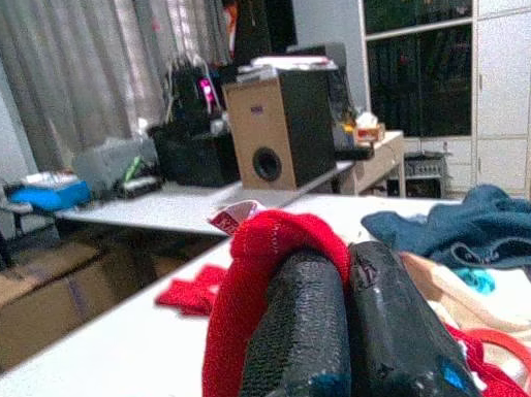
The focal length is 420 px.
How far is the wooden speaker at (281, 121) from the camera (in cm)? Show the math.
True span ≈ 32.1 cm
Endpoints: (273, 79), (295, 188)
Span in pixels = √((295 - 273)² + (188 - 79)²) = 111 px
Depth = focal length × true span / span in pixels = 420 × 32.1 / 111 = 121.5 cm
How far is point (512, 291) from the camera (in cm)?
49.0
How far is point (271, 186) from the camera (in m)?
1.32
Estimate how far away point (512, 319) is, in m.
0.41
